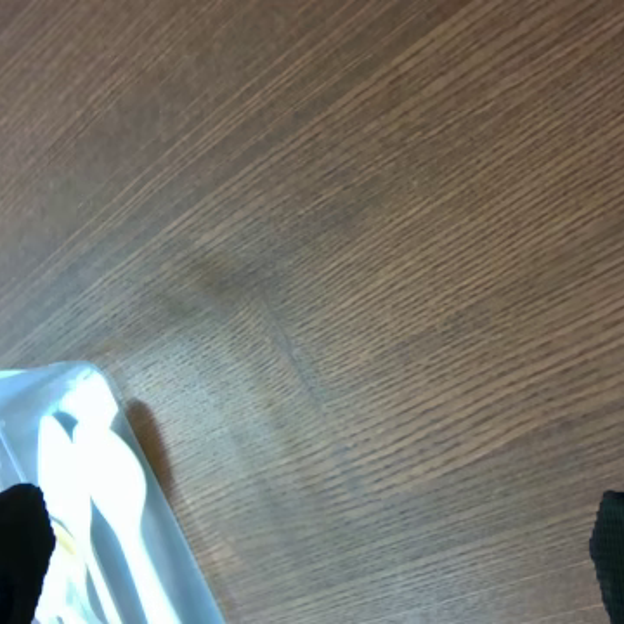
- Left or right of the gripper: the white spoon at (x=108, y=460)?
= left
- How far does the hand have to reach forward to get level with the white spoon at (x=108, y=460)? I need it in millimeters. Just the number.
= 139
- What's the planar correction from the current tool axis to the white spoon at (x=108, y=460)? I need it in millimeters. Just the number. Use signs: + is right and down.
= (-101, 103)
